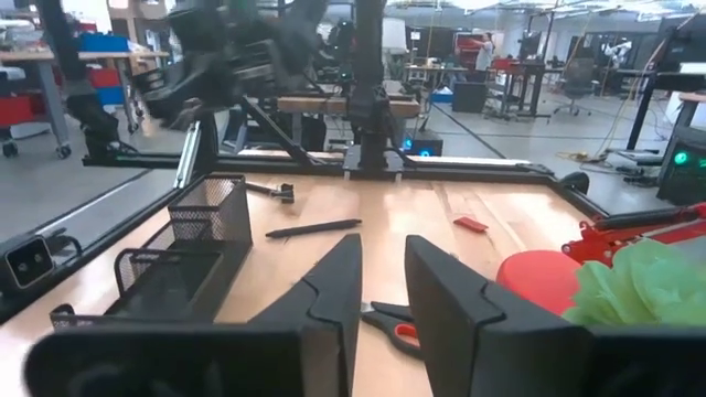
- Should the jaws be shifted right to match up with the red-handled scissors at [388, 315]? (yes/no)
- yes
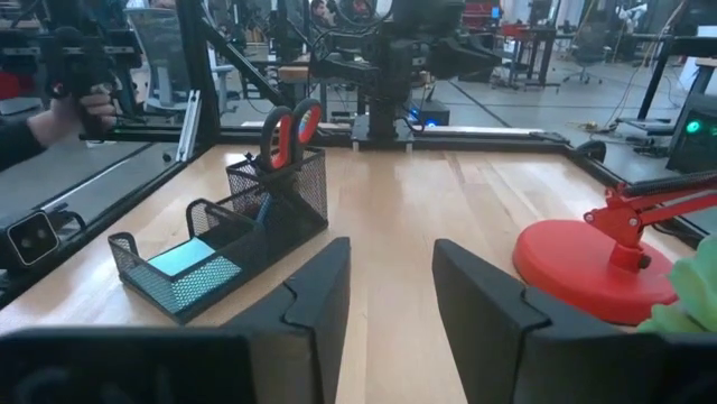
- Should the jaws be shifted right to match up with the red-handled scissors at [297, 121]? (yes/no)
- no
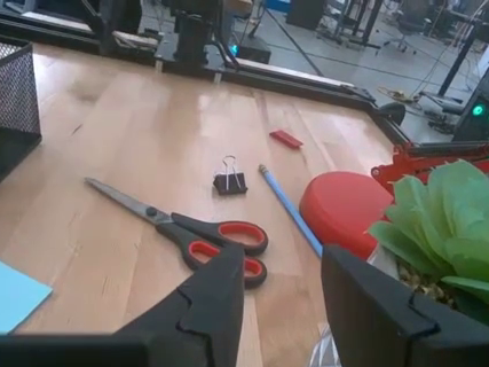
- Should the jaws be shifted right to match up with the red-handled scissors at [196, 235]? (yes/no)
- no
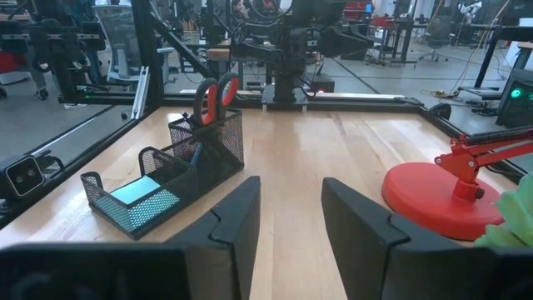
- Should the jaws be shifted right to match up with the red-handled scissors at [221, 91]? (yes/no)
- no
